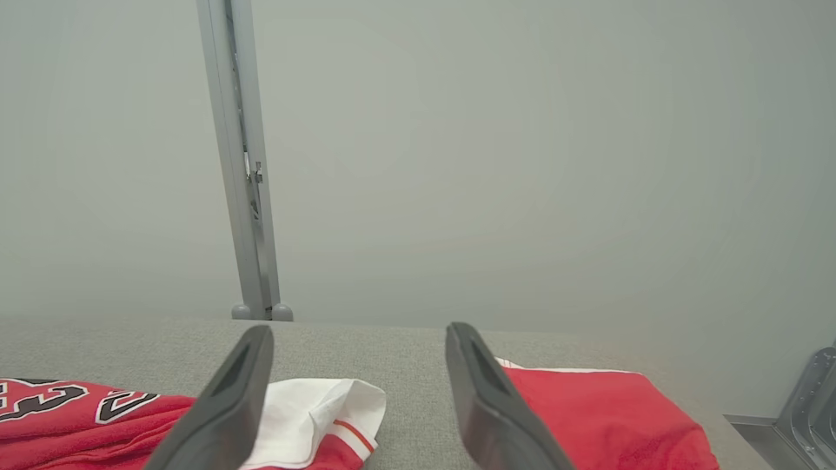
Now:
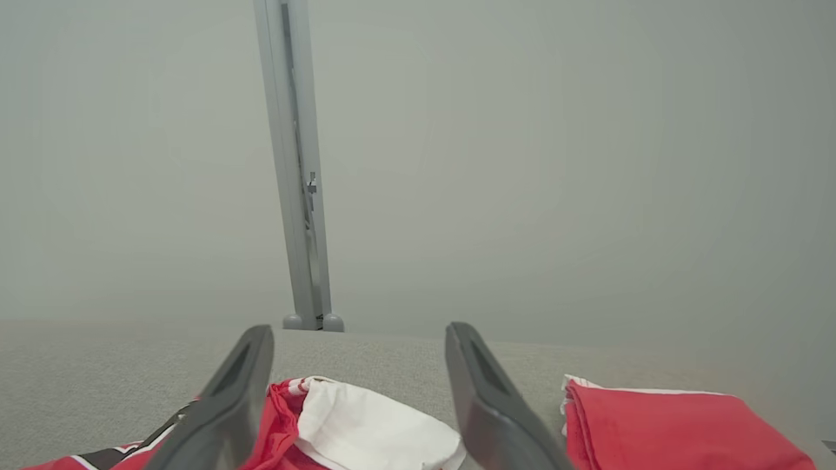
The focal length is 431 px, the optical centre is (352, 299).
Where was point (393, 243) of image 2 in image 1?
[340, 234]
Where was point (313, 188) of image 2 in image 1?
[259, 178]
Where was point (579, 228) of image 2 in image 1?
[515, 221]
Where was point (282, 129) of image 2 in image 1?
[227, 117]
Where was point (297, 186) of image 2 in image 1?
[243, 176]
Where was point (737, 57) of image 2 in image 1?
[657, 62]
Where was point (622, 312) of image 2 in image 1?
[555, 299]
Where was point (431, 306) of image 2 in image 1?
[378, 295]
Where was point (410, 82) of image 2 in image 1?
[354, 74]
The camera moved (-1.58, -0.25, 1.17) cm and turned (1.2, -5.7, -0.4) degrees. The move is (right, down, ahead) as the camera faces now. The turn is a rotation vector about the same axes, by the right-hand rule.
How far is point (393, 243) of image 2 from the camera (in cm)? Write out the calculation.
Match in image 1: (340, 234)
Lens distortion: small
With the camera's turn undone = (340, 234) rotated by (-1.2, 5.7, 0.4) degrees = (383, 243)
Disparity in x = 383 - 393 = -10 px
Pixels from centre = 383 - 352 = 31 px
Depth = (focal length × move right - pixels from centre × move ahead) / disparity = (431 × (-1.58) - 31 × 1.17) / (-10) = (-680.98 - 36.27) / (-10) = -717.25 / (-10) = 71.7 cm
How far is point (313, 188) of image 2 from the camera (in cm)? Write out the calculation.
Match in image 1: (259, 178)
Lens distortion: small
With the camera's turn undone = (259, 178) rotated by (-1.2, 5.7, 0.4) degrees = (304, 189)
Disparity in x = 304 - 313 = -9 px, too small to triangulate
Estimated depth ≈ 71.1 cm
